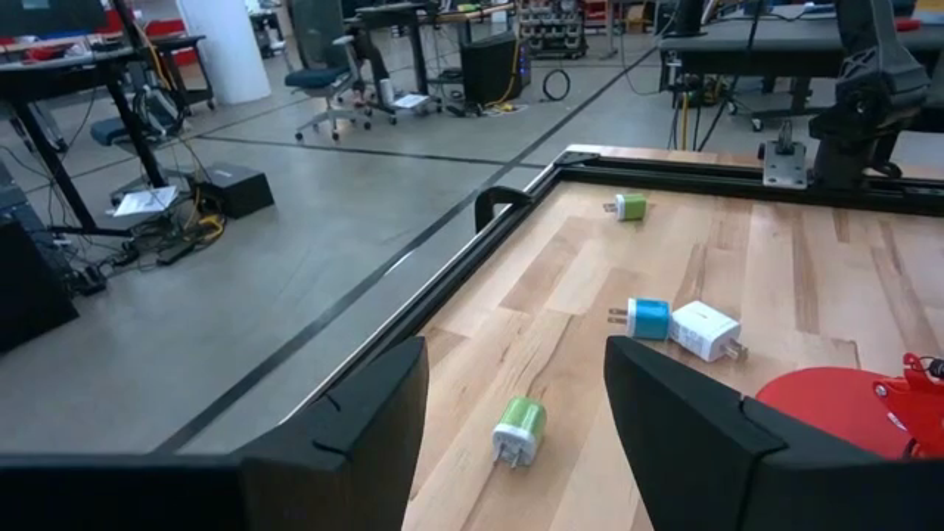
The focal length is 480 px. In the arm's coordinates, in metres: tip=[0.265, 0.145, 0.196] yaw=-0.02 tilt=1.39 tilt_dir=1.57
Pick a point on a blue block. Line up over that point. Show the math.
Blue block: pixel (648, 319)
Where the gripper would land: below the picture
Error right in the picture ≈ 0.117 m
Error up in the picture ≈ 0.251 m
Picture right, in the arm's axes = (cos(yaw), sin(yaw)) = (cos(-0.02), sin(-0.02)) = (1.000, -0.020)
Picture up, in the arm's axes = (-sin(yaw), cos(yaw)) = (0.020, 1.000)
Move = error right × picture right + error up × picture up = 0.117 × (1.000, -0.020) + 0.251 × (0.020, 1.000) = (0.122, 0.249) m
Target = tip + move = (0.265, 0.145) + (0.122, 0.249) = (0.387, 0.394) m
Distance to move = √(0.122² + 0.249²) = 0.277 m
Lined up already (within 0.02 m)? 0.277 ≥ 0.02, so no
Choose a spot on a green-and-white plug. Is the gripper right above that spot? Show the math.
Green-and-white plug: pixel (519, 429)
Where the gripper would land: below the picture
Error right in the picture ≈ -0.003 m
Error up in the picture ≈ 0.136 m
Picture right, in the arm's axes = (cos(yaw), sin(yaw)) = (cos(-0.02), sin(-0.02)) = (1.000, -0.020)
Picture up, in the arm's axes = (-sin(yaw), cos(yaw)) = (0.020, 1.000)
Move = error right × picture right + error up × picture up = -0.003 × (1.000, -0.020) + 0.136 × (0.020, 1.000) = (0.000, 0.136) m
Target = tip + move = (0.265, 0.145) + (0.000, 0.136) = (0.265, 0.281) m
Distance to move = √(0.000² + 0.136²) = 0.136 m
Lined up (within 0.02 m)? 0.136 ≥ 0.02, so no
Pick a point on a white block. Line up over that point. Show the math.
White block: pixel (705, 331)
Where the gripper would land: below the picture
Error right in the picture ≈ 0.156 m
Error up in the picture ≈ 0.225 m
Picture right, in the arm's axes = (cos(yaw), sin(yaw)) = (cos(-0.02), sin(-0.02)) = (1.000, -0.020)
Picture up, in the arm's axes = (-sin(yaw), cos(yaw)) = (0.020, 1.000)
Move = error right × picture right + error up × picture up = 0.156 × (1.000, -0.020) + 0.225 × (0.020, 1.000) = (0.161, 0.222) m
Target = tip + move = (0.265, 0.145) + (0.161, 0.222) = (0.426, 0.367) m
Distance to move = √(0.161² + 0.222²) = 0.274 m
Lined up already (within 0.02 m)? 0.274 ≥ 0.02, so no
